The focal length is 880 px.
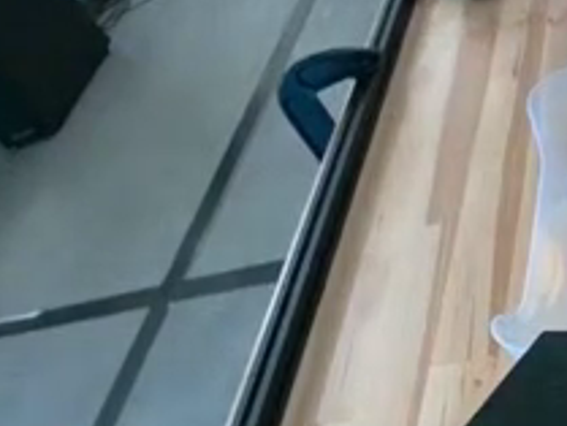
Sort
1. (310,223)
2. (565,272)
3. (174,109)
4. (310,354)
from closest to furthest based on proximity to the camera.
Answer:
(565,272)
(310,354)
(310,223)
(174,109)

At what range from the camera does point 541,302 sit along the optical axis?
0.48 m

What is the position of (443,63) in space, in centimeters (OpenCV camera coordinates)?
(13.3, -12.4, 72.4)

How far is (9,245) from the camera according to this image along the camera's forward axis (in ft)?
10.52

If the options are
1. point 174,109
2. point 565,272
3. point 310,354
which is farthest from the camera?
point 174,109

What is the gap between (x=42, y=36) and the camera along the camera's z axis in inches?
143.90

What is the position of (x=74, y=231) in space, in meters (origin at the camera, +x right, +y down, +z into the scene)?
(-0.628, 0.061, 3.020)

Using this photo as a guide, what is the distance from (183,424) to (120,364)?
0.36 metres

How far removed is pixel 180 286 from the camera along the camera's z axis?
245.2 centimetres

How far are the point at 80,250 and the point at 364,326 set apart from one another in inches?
95.98

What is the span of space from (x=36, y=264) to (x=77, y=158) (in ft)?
1.80

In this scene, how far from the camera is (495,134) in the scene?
61.6cm

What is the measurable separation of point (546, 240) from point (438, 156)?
14.6cm

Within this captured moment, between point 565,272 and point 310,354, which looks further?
point 310,354

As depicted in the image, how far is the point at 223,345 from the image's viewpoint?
215.7cm

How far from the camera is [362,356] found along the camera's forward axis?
1.761 ft

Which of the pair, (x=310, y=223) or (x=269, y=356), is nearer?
(x=269, y=356)

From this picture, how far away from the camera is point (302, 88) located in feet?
2.45

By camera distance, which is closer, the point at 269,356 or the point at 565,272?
the point at 565,272

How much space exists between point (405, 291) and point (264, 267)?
69.01 inches

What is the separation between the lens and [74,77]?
12.268ft

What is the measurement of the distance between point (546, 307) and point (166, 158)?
2623 millimetres

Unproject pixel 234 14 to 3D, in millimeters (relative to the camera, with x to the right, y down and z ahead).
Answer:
(-171, -781, 3638)
